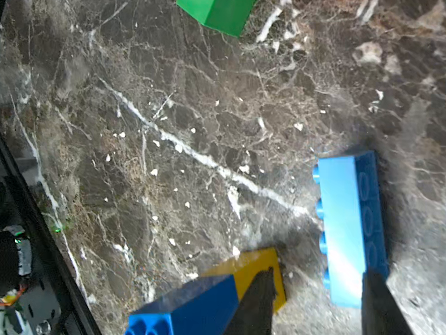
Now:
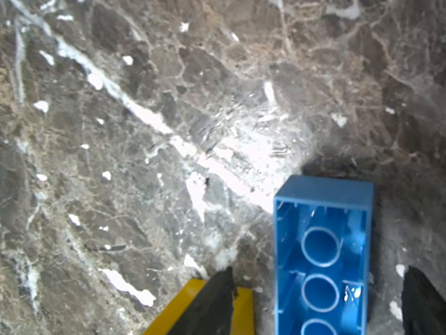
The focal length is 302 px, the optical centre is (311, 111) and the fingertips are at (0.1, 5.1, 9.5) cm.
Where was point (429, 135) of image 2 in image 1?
[346, 118]
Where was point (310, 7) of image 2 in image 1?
[272, 70]
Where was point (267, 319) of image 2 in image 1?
[288, 282]
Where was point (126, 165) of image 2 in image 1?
[196, 194]
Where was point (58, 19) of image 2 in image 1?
[160, 120]
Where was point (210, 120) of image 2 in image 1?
[235, 150]
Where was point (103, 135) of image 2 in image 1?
[184, 179]
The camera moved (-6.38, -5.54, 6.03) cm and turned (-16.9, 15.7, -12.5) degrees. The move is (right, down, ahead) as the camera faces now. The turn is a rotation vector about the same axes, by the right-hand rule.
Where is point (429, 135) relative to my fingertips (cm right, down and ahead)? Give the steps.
In image 1: (346, 118)
Lens distortion: small
With the camera's turn undone = (346, 118) rotated by (16.9, -15.7, 12.5) degrees = (270, 25)
Shift in x = 270 − 429 = -159 px
Pixels from centre = 270 − 311 = -41 px
Depth = (focal length × move right − pixels from centre × move ahead) / shift = (302 × (-6.38) − (-41) × 6.03) / (-159) = (-1926.76 − (-247.23)) / (-159) = -1679.53 / (-159) = 10.6 cm
Right of the camera = (x − centre x) × depth / focal length = (429 − 311) × 10.6 / 302 = 4.1 cm
Down from the camera = (y − centre y) × depth / focal length = (135 − 111) × 10.6 / 302 = 0.8 cm
From the fingertips = (right, down, depth) − fingertips = (4.1, 0.8, 10.6) − (0.1, 5.1, 9.5) = (4.0, -4.3, 1.1) cm
Would the fingertips close on that exact spot? no
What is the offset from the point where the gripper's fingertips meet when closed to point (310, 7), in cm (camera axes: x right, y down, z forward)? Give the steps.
In image 1: (272, 70)
Lens distortion: small
With the camera's turn undone = (272, 70) rotated by (16.9, -15.7, 12.5) degrees = (197, -54)
Shift in x = 197 − 310 = -113 px
Pixels from centre = 197 − 311 = -114 px
Depth = (focal length × move right − pixels from centre × move ahead) / shift = (302 × (-6.38) − (-114) × 6.03) / (-113) = (-1926.76 − (-687.42)) / (-113) = -1239.34 / (-113) = 11.0 cm
Right of the camera ≈ 0.0 cm
Down from the camera ≈ -3.5 cm
From the fingertips = (right, down, depth) − fingertips = (0.0, -3.5, 11.0) − (0.1, 5.1, 9.5) = (-0.1, -8.6, 1.5) cm
Would the fingertips close on that exact spot? no
